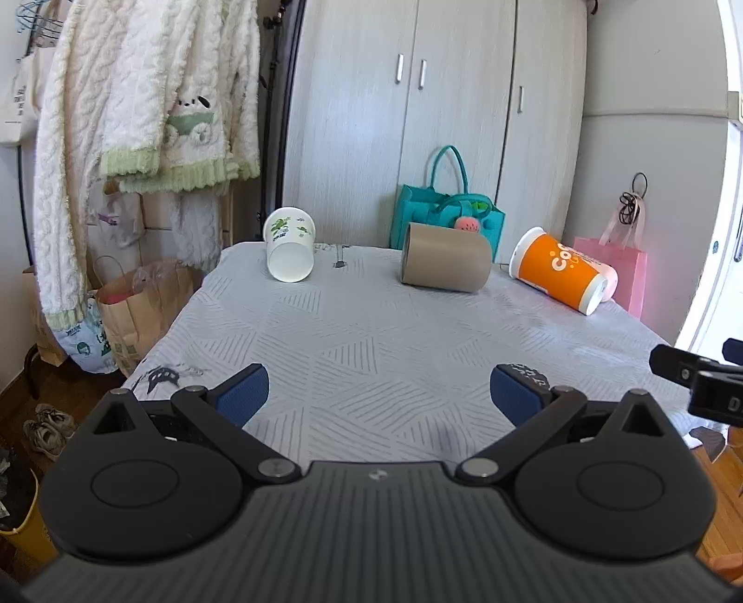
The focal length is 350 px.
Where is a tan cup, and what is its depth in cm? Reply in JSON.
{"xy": [439, 258], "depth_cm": 39.5}
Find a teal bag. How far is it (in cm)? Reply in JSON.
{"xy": [424, 206], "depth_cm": 86.5}
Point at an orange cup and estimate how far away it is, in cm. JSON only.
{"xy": [545, 265], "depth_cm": 44.2}
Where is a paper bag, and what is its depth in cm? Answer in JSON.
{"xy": [138, 321], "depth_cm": 77.2}
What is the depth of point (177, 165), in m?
0.579
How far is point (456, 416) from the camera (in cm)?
21.6
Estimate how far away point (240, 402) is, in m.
0.110
